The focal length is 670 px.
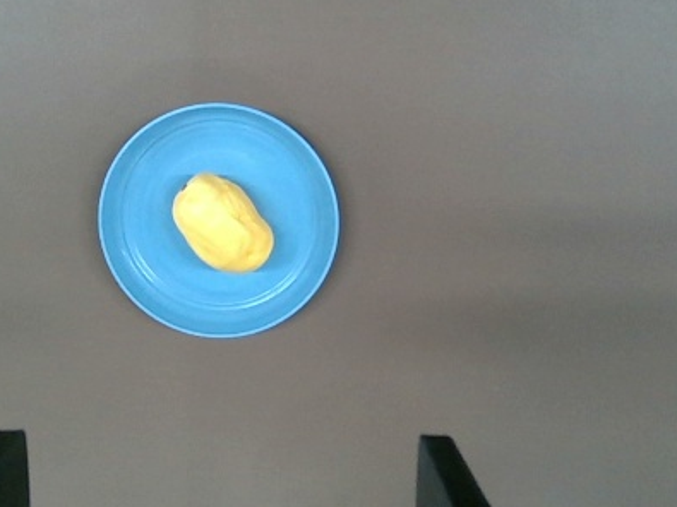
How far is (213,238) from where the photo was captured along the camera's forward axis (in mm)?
511

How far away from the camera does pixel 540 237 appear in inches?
22.90

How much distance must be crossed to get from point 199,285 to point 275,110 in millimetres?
163

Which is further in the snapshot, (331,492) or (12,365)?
(331,492)

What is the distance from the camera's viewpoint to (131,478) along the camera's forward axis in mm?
620

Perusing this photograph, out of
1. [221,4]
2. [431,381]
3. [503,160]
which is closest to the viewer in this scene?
[221,4]

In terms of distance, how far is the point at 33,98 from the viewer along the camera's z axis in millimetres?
526

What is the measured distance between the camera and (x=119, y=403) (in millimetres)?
600

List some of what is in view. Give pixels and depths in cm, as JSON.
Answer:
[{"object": "potato", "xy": [223, 225], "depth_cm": 50.9}, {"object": "plate", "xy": [132, 244], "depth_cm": 55.4}]

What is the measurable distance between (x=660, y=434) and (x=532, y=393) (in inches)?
4.83

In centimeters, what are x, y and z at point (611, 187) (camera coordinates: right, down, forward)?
(22.6, -5.6, 57.5)

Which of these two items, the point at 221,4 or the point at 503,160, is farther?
the point at 503,160

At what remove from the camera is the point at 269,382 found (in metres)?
0.602

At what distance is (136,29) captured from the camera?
518mm

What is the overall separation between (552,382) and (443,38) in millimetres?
316

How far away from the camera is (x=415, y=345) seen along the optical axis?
60.0 cm

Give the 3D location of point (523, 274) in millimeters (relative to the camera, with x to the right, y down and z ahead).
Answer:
(157, 17, 589)

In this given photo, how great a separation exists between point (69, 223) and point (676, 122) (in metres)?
0.516
